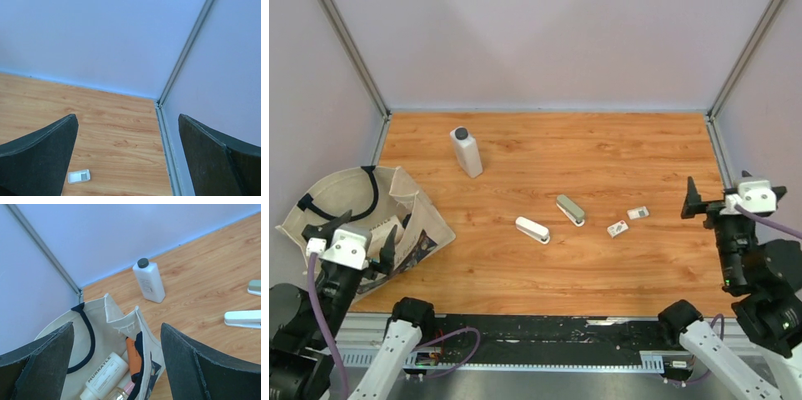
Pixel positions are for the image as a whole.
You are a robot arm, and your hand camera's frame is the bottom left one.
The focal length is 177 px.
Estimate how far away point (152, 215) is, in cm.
73.7
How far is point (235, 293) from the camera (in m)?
0.568
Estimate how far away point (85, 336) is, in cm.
45.2
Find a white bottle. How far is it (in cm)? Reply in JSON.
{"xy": [105, 375], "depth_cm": 47.8}
